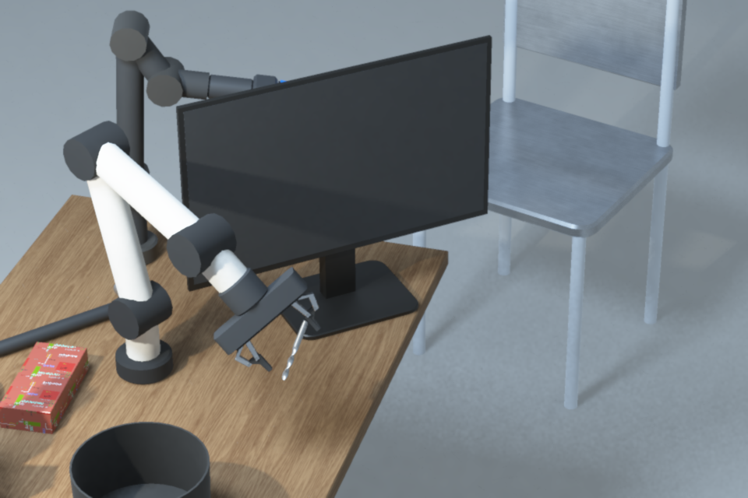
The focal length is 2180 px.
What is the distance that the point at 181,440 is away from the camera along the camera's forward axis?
10.445 feet

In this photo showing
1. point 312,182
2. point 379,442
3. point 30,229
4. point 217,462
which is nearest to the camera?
point 217,462

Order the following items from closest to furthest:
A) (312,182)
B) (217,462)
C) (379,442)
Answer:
(217,462), (312,182), (379,442)

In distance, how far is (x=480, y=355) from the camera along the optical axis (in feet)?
15.779

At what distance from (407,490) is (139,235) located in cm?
96.8

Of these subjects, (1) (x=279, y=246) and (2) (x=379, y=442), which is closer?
(1) (x=279, y=246)

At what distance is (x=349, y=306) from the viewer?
363.0 cm

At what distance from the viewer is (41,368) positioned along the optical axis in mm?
3431

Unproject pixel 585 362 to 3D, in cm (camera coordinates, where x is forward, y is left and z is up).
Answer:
(478.7, -46.5, -24.9)

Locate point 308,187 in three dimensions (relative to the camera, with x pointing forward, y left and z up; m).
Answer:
(3.507, 0.105, 0.099)

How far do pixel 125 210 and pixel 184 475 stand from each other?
431 millimetres

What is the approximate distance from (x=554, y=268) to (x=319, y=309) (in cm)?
157.4

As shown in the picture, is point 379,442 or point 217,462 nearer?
point 217,462

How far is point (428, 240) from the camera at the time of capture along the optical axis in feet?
17.119

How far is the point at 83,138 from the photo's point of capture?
3.298m

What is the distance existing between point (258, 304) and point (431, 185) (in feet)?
1.796

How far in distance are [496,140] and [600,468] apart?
0.749 m

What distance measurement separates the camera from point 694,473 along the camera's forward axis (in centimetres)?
445.2

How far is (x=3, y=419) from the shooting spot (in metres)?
3.358

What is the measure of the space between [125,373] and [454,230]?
6.250 ft

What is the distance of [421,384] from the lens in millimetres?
4722

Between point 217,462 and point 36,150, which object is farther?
point 36,150

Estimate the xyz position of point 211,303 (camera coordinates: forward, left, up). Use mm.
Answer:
(3659, 273, -91)
